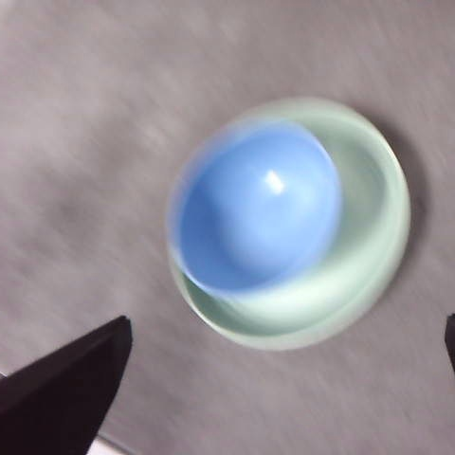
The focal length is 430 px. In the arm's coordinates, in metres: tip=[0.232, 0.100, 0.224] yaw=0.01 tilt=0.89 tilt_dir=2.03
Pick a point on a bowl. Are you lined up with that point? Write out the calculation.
Bowl: pixel (256, 208)
Spot straight below the gripper: (429, 376)
Offset right in the picture: about -0.124 m
Offset up in the picture: about 0.138 m
Picture right, in the arm's axes = (cos(yaw), sin(yaw)) = (cos(0.01), sin(0.01)) = (1.000, 0.010)
Picture up, in the arm's axes = (-sin(yaw), cos(yaw)) = (-0.010, 1.000)
Move = offset right * picture right + offset up * picture up = -0.124 * (1.000, 0.010) + 0.138 * (-0.010, 1.000) = (-0.125, 0.137) m
Goal = tip + move = (0.232, 0.100) + (-0.125, 0.137) = (0.107, 0.237) m
Distance to move = sqrt((-0.125)^2 + 0.137^2) = 0.185 m
Lined up (within 0.02 m)? 0.185 >= 0.02, so no
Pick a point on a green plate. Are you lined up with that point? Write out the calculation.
Green plate: pixel (309, 308)
Spot straight below the gripper: (429, 376)
Offset right in the picture: about -0.083 m
Offset up in the picture: about 0.050 m
Picture right, in the arm's axes = (cos(yaw), sin(yaw)) = (cos(0.01), sin(0.01)) = (1.000, 0.010)
Picture up, in the arm's axes = (-sin(yaw), cos(yaw)) = (-0.010, 1.000)
Move = offset right * picture right + offset up * picture up = -0.083 * (1.000, 0.010) + 0.050 * (-0.010, 1.000) = (-0.084, 0.049) m
Goal = tip + move = (0.232, 0.100) + (-0.084, 0.049) = (0.148, 0.149) m
Distance to move = sqrt((-0.084)^2 + 0.049^2) = 0.097 m
Lined up (within 0.02 m)? 0.097 >= 0.02, so no
